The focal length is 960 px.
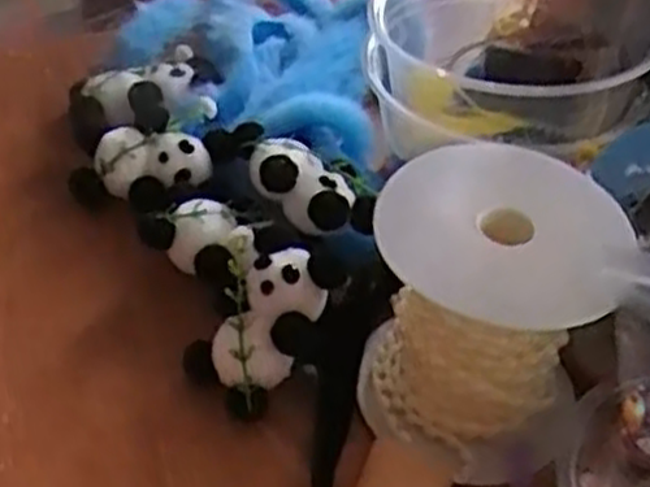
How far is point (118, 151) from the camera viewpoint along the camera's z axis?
39.2 centimetres

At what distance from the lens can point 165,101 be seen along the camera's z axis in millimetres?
412

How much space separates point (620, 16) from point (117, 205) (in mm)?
221

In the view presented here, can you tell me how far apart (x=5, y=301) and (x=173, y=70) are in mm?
125

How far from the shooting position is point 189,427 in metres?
0.334

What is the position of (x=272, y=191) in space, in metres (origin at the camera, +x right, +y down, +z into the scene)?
(-0.020, -0.020, 0.375)

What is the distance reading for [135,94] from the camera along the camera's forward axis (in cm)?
41.5

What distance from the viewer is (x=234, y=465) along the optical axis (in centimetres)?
32.3

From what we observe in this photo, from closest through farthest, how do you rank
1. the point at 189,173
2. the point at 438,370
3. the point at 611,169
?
the point at 438,370
the point at 611,169
the point at 189,173

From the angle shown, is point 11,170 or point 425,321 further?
point 11,170

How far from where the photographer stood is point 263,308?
0.330 m

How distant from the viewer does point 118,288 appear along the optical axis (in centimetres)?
36.8

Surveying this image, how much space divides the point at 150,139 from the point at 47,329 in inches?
3.46

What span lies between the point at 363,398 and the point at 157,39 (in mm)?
226

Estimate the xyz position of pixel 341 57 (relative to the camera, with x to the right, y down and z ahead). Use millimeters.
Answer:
(7, -83, 434)

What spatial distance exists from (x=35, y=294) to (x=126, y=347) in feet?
0.151

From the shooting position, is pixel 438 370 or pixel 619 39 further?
pixel 619 39

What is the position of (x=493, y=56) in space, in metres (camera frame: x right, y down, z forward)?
(0.072, -0.080, 0.415)

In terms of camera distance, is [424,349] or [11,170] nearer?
[424,349]

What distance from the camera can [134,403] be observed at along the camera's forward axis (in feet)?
1.111

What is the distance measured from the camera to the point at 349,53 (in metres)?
0.439

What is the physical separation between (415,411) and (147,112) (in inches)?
6.76

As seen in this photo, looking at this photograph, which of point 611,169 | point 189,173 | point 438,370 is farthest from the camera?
point 189,173
